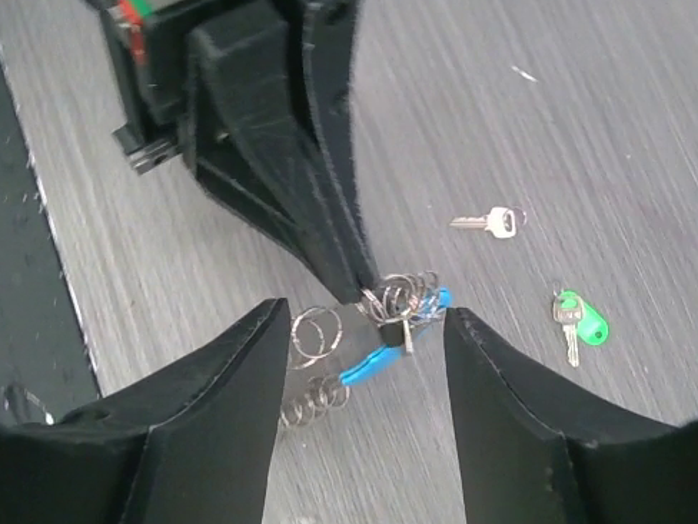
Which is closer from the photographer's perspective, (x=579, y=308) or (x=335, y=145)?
(x=335, y=145)

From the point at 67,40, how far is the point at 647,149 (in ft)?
1.497

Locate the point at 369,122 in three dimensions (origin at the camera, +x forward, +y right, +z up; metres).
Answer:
(0.420, 0.016, 0.105)

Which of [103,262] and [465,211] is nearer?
[103,262]

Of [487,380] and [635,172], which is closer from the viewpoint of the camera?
[487,380]

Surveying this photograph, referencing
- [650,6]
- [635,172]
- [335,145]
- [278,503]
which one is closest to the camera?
[335,145]

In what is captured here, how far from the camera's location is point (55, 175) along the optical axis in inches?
14.80

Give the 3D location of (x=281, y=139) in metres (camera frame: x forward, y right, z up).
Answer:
(0.172, -0.021, 0.038)

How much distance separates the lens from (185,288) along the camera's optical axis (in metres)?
0.377

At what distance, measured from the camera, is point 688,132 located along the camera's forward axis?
46.9cm

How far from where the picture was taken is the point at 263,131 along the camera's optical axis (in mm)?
166

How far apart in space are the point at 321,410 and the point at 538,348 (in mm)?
166

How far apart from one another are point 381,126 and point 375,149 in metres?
0.019

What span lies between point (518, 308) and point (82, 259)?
305 mm

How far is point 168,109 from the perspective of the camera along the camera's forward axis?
16.8cm

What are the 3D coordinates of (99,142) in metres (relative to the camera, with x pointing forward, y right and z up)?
(0.384, -0.169, 0.081)

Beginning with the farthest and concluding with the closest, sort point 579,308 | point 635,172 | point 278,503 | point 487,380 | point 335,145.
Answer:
point 635,172
point 579,308
point 278,503
point 335,145
point 487,380

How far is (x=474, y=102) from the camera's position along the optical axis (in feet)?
1.436

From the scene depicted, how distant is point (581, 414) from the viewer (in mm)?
76

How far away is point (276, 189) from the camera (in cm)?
18.3

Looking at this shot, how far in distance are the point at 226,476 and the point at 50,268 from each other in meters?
0.323

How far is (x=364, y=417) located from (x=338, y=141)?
243mm

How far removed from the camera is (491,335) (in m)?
0.116
